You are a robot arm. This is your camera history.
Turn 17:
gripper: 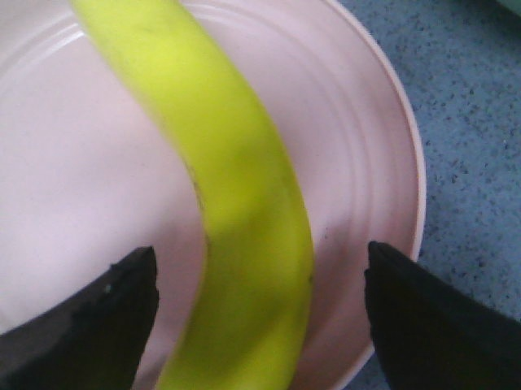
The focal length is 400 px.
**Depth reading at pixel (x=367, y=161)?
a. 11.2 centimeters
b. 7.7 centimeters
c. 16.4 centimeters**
c. 16.4 centimeters

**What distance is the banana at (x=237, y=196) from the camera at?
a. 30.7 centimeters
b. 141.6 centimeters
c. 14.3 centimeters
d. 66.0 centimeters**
c. 14.3 centimeters

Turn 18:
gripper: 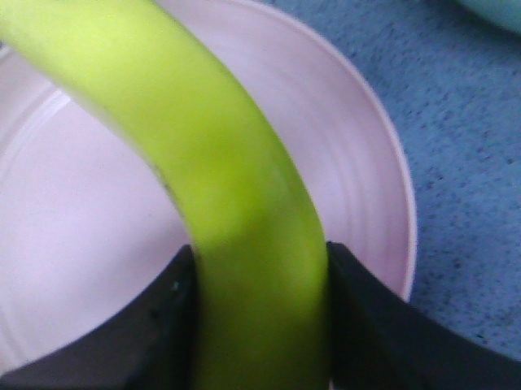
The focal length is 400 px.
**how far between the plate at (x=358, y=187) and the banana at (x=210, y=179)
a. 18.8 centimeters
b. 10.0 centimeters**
b. 10.0 centimeters

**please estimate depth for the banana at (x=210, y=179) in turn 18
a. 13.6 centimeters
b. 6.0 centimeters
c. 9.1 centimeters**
c. 9.1 centimeters

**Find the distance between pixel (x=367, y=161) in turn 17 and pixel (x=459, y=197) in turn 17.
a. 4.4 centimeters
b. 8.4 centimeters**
a. 4.4 centimeters

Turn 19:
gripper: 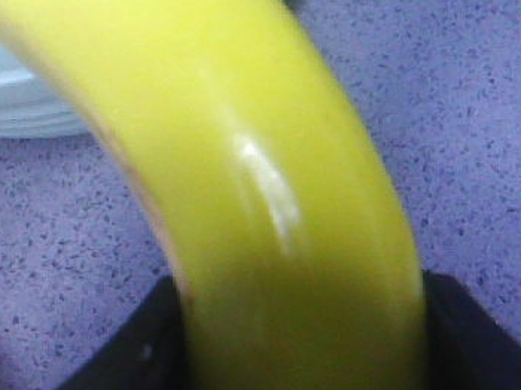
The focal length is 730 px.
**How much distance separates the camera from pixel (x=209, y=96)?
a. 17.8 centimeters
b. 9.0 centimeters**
b. 9.0 centimeters

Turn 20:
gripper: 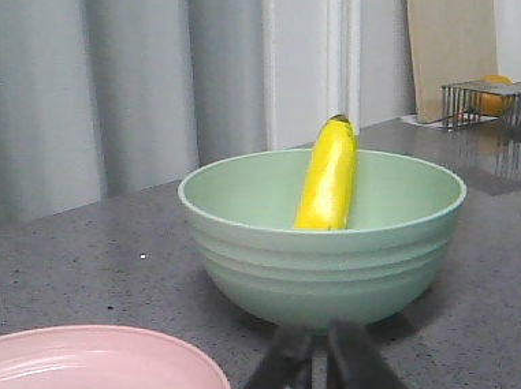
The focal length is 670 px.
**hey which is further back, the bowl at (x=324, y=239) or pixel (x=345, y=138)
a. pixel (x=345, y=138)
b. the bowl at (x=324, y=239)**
a. pixel (x=345, y=138)

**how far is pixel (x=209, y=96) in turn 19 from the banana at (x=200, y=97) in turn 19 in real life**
0.1 centimeters

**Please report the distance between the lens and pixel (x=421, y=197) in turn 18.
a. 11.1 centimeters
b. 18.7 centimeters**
b. 18.7 centimeters

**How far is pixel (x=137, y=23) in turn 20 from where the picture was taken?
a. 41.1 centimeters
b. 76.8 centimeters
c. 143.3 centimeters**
b. 76.8 centimeters

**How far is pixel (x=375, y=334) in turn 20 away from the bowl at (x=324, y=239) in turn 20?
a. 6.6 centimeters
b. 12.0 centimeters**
b. 12.0 centimeters

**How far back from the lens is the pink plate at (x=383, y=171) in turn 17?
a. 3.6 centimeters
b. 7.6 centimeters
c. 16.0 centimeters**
c. 16.0 centimeters

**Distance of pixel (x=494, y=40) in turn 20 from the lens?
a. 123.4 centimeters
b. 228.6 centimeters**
a. 123.4 centimeters

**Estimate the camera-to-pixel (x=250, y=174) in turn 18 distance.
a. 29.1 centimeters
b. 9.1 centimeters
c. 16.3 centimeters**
b. 9.1 centimeters

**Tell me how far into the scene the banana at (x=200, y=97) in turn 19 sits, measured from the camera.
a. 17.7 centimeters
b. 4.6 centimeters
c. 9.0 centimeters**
c. 9.0 centimeters

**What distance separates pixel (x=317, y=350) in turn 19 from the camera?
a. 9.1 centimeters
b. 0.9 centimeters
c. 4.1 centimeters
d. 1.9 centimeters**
a. 9.1 centimeters

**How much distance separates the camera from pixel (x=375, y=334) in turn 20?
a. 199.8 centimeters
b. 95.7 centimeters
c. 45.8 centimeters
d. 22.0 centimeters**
c. 45.8 centimeters

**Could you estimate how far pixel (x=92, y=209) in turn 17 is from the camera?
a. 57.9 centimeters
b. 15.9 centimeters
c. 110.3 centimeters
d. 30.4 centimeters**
b. 15.9 centimeters

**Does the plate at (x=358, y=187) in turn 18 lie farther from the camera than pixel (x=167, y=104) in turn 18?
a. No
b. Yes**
b. Yes

